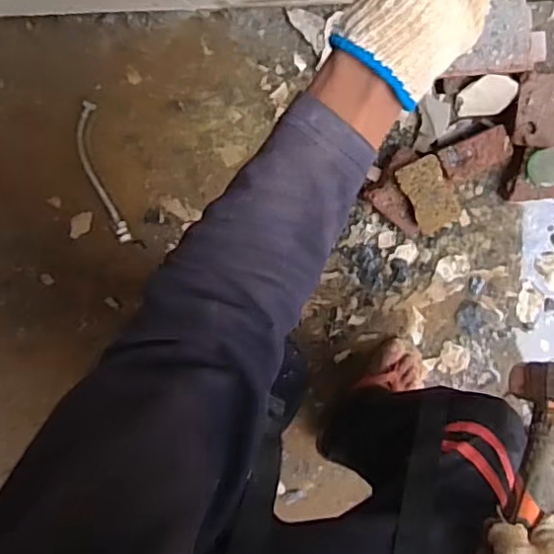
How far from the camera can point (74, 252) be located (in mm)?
1059

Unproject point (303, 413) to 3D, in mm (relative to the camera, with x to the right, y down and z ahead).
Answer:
(49, 230, 1037)

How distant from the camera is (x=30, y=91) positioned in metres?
1.014

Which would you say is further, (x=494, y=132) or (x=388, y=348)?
(x=388, y=348)

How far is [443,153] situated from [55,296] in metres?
0.700

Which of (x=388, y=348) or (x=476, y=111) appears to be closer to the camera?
(x=476, y=111)

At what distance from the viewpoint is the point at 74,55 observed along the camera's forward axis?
0.985 metres

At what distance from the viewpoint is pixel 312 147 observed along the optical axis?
0.302 m

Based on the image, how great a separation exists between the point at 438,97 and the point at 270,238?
0.661 meters

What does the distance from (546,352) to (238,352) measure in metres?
0.781

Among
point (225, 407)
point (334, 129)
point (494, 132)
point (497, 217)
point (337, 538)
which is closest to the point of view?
point (334, 129)

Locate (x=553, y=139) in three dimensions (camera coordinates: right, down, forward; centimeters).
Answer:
(40.1, -19.8, 80.7)

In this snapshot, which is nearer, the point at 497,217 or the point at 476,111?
the point at 476,111

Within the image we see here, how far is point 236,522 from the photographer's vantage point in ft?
1.838

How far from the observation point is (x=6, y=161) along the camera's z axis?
40.97 inches

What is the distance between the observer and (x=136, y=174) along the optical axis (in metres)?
1.016

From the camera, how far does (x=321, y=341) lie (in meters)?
1.011

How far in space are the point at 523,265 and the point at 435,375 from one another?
236 millimetres

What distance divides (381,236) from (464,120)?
0.753ft

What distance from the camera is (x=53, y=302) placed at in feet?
3.563

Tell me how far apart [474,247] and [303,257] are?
2.286 ft

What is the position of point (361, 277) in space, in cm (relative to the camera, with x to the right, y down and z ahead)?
(14.3, 0.1, 98.6)

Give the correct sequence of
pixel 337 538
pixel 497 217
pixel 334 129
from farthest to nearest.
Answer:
pixel 497 217 → pixel 337 538 → pixel 334 129
